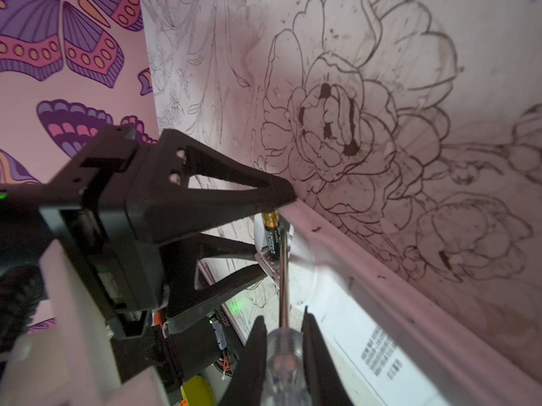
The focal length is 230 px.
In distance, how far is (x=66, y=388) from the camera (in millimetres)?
69

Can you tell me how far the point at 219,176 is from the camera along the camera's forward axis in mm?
140

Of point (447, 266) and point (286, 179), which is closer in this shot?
point (447, 266)

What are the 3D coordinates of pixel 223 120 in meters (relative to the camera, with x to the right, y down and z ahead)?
(-0.040, -0.066, 0.198)

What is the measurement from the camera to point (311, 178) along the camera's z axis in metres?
0.13

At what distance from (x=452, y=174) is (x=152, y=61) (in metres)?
0.39

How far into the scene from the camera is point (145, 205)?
0.09 m

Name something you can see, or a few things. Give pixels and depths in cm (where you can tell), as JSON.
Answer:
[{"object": "remote control", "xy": [348, 316], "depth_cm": 12.1}, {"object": "clear-handled steel screwdriver", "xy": [286, 365]}]

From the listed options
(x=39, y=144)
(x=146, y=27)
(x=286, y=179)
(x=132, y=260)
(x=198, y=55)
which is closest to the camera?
(x=132, y=260)

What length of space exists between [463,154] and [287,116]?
8.8 centimetres

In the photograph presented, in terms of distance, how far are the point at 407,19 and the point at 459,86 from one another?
0.091 feet

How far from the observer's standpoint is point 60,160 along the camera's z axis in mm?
405

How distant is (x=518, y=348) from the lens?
69mm

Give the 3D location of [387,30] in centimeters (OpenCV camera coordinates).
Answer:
(4.2, -5.8, 7.8)

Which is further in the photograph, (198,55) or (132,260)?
(198,55)

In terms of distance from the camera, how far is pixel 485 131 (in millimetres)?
64

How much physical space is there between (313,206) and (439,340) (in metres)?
0.08

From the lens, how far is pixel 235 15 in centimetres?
15.0
